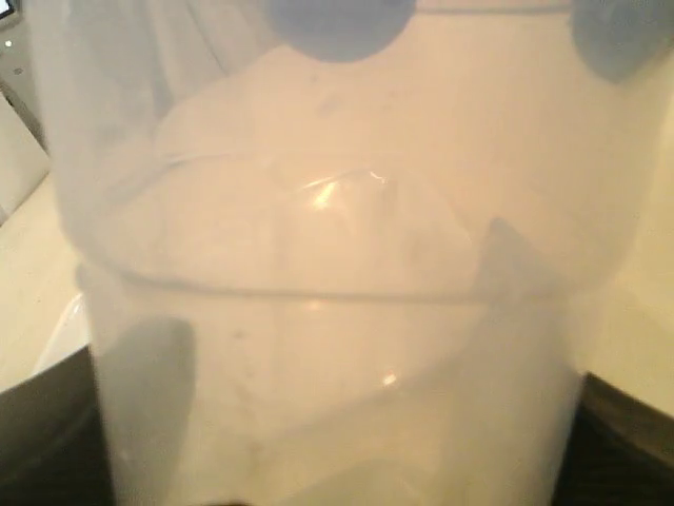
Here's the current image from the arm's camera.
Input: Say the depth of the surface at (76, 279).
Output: 411 mm.
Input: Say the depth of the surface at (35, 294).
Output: 418 mm.
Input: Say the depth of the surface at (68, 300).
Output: 382 mm.
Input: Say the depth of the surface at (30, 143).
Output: 777 mm.
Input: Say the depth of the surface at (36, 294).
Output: 417 mm.
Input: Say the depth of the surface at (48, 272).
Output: 446 mm.
